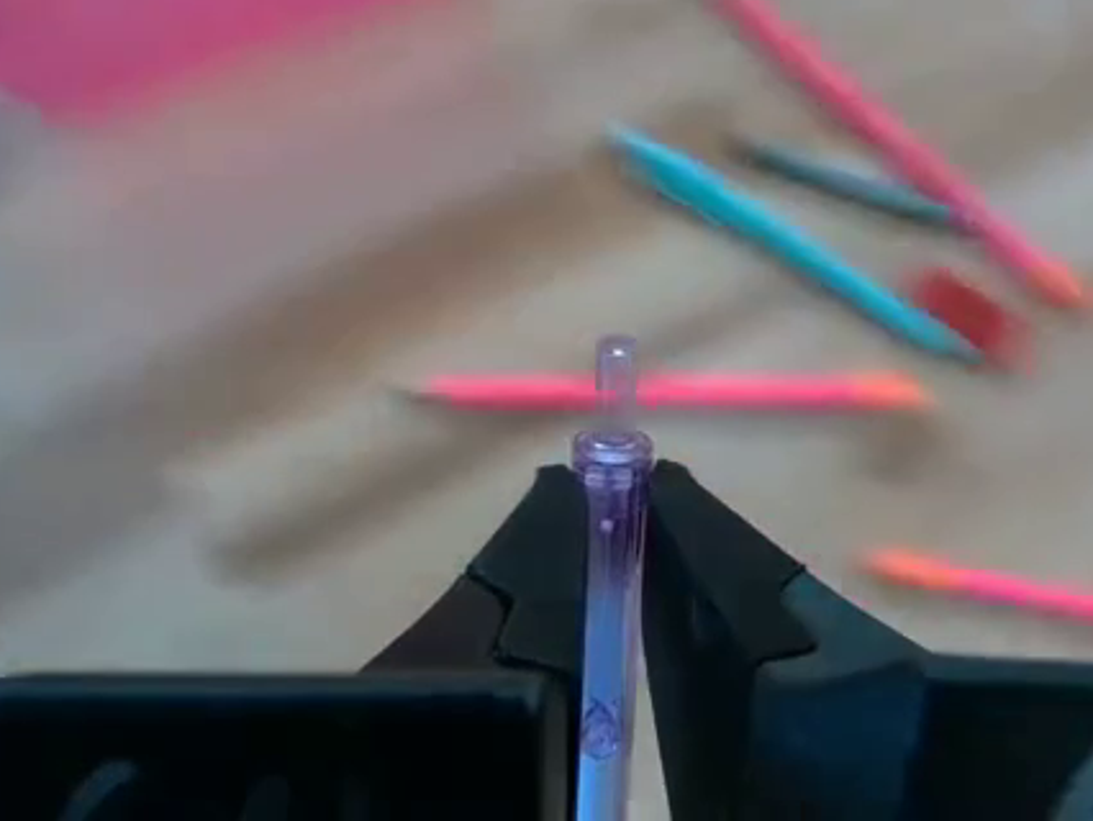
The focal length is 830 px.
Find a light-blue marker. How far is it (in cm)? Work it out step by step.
Position in the image: (683, 180)
Edges: (611, 137), (982, 357)
Size in the image = √((982 - 611)² + (357 - 137)²) = 431 px
Real size ≈ 15.9 cm
Distance from the camera = focal length · real size / size in the image = 830 · 15.9 / 431 = 30.6 cm
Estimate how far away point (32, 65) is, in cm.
27.8
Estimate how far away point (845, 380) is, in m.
0.299
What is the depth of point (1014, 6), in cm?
33.4
